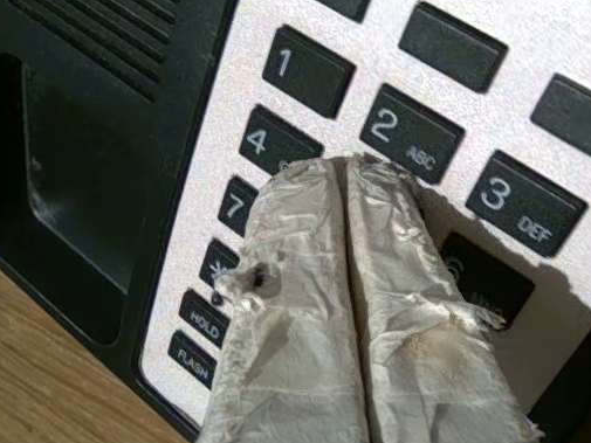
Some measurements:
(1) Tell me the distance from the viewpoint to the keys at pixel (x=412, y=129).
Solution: The keys at pixel (x=412, y=129) sits about 11.2 cm away.
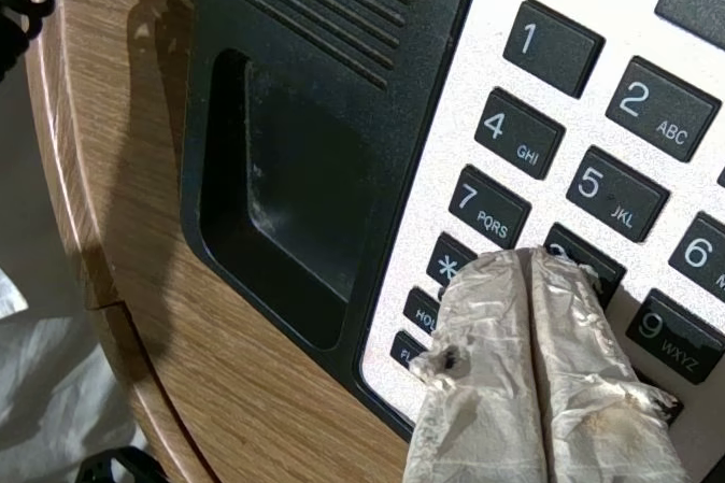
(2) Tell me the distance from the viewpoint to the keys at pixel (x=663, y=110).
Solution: The keys at pixel (x=663, y=110) sits about 10.0 cm away.
